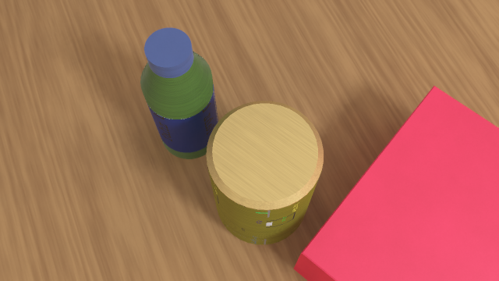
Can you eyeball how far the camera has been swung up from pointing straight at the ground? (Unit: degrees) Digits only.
23

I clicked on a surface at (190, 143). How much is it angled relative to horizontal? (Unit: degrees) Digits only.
90

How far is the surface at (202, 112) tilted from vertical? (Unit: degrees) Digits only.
0

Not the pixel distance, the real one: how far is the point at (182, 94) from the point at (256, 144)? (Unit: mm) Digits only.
64

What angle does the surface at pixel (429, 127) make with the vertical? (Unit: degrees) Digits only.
90

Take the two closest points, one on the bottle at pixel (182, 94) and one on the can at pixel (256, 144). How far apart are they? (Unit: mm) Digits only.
25

